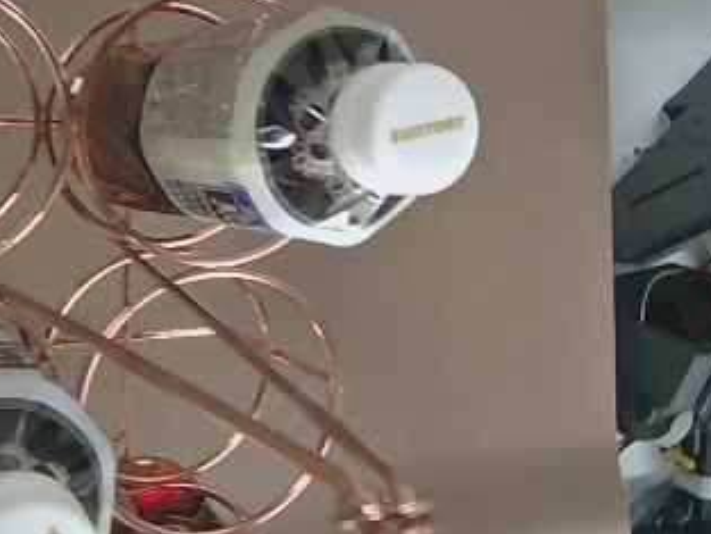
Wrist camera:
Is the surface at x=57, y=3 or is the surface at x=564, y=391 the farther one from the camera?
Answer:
surface at x=564, y=391
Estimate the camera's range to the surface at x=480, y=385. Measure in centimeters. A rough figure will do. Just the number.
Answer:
62
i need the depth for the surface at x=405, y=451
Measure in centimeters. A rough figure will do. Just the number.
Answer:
61
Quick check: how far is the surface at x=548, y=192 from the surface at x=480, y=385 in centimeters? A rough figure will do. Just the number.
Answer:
12
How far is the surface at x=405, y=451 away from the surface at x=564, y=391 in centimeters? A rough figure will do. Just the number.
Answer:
11
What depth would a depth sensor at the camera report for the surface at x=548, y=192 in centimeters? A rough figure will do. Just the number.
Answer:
63
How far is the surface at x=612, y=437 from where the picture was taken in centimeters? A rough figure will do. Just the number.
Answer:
66
